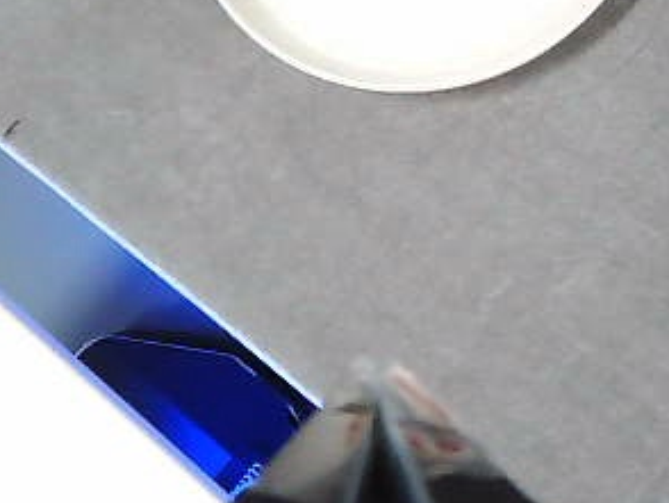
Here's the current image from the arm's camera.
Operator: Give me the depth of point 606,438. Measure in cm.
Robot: 39.1 centimetres from the camera.
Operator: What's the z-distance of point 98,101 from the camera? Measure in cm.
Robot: It's about 45.4 centimetres away.
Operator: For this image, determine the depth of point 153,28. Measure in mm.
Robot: 458 millimetres or so.
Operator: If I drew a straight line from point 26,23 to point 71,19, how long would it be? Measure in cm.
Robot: Somewhere around 2.1 centimetres.
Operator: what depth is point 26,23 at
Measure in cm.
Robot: I'd estimate 46.7 centimetres.
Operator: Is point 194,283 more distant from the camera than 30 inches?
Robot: No
